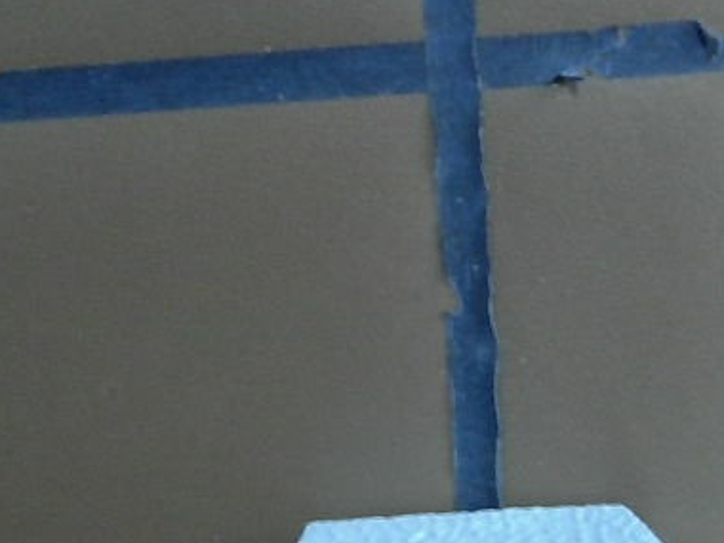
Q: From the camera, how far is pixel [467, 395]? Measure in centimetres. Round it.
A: approximately 17 cm
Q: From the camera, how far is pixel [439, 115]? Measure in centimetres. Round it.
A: approximately 17 cm
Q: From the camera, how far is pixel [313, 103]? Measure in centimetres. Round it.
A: approximately 17 cm
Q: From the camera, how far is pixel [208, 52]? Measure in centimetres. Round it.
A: approximately 17 cm
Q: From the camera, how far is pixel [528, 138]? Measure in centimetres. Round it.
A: approximately 17 cm
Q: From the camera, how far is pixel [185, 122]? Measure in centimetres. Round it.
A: approximately 17 cm
